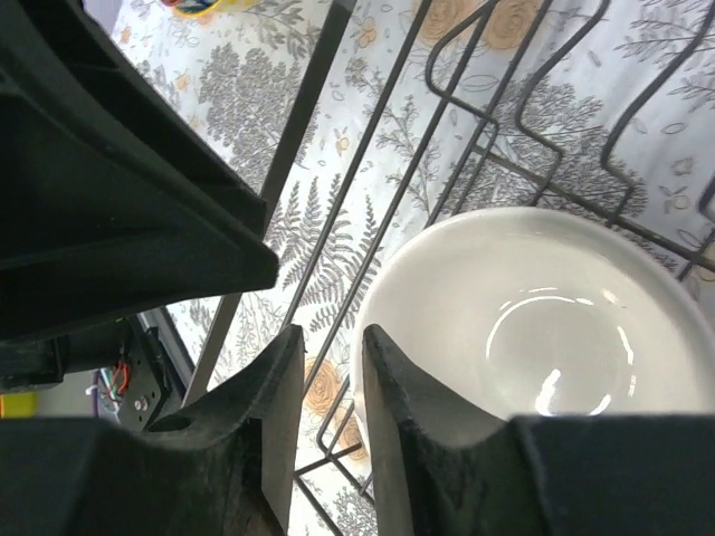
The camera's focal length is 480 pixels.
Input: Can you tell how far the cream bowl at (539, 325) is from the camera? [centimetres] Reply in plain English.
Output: 21.2 centimeters.
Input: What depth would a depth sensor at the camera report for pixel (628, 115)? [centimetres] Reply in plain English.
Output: The depth is 20.8 centimeters.
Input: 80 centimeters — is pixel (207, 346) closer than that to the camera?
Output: yep
